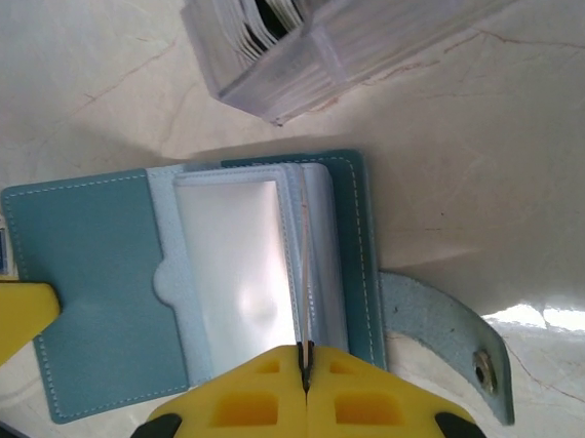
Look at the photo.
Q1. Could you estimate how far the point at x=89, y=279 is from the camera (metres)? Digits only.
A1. 0.173

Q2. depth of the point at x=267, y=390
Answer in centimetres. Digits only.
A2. 7.0

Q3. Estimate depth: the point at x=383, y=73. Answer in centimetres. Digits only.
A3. 11.9

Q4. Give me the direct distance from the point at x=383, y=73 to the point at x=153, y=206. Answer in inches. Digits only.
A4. 4.2

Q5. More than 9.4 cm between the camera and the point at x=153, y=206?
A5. yep

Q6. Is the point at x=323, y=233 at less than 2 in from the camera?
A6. nope

